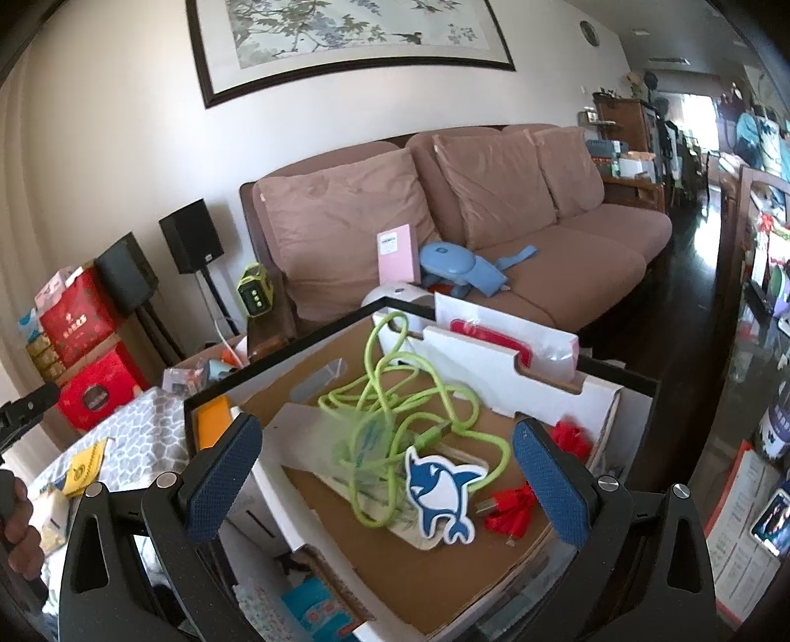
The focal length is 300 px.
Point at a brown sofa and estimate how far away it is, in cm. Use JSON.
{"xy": [493, 222], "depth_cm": 106.6}
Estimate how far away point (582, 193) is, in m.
1.22
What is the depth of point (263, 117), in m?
0.90
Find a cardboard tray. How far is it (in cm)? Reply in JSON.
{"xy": [444, 567], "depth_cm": 13.3}
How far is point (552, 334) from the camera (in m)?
0.22
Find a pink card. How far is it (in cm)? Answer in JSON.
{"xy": [397, 251], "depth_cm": 83.4}
